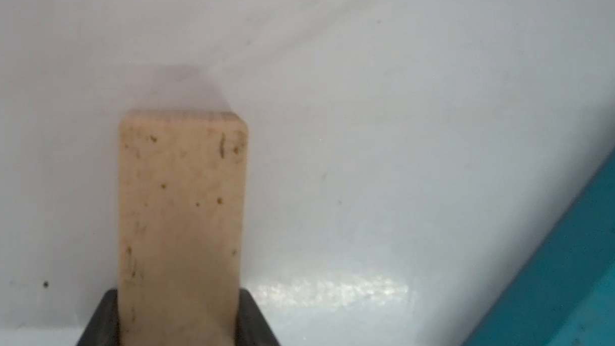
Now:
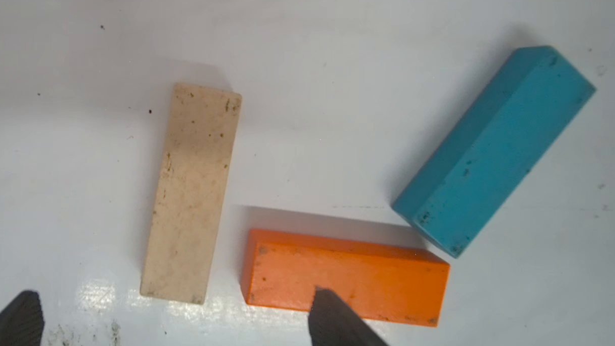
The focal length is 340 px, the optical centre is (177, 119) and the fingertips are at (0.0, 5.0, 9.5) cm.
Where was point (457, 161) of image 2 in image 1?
[560, 326]
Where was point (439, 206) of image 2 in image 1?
out of view
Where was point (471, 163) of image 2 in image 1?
[583, 330]
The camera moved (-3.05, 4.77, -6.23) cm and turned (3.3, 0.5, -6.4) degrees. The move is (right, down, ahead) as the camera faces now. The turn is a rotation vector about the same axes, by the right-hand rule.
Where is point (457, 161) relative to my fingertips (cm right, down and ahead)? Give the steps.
In image 1: (560, 326)
Lens distortion: small
Corrected for the turn = (560, 326) rotated by (-3.3, -0.5, 6.4) degrees = (542, 395)
Shift in y = 395 - 161 = 234 px
Pixels from centre = 395 - 119 = 276 px
Depth = (focal length * move down - pixels from centre * move ahead) / shift = (340 * 4.77 - 276 * (-6.23)) / 234 = (1621.8 - (-1719.48)) / 234 = 3341.28 / 234 = 14.3 cm
Right of the camera = (x - centre x) * depth / focal length = (457 - 177) * 14.3 / 340 = 11.8 cm
Down from the camera = (y - centre y) * depth / focal length = (161 - 119) * 14.3 / 340 = 1.8 cm
Offset = (right, down, depth) - fingertips = (11.8, 1.8, 14.3) - (0.0, 5.0, 9.5) = (11.8, -3.2, 4.8) cm
Between the fingers? no
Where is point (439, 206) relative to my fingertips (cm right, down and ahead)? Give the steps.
In image 1: out of view, so can't triangulate
Estimated depth ≈ 14.8 cm
Right of the camera ≈ 11.5 cm
Down from the camera ≈ 3.6 cm
Offset = (right, down, depth) - fingertips = (11.5, 3.6, 14.8) - (0.0, 5.0, 9.5) = (11.5, -1.4, 5.3) cm
Between the fingers? no
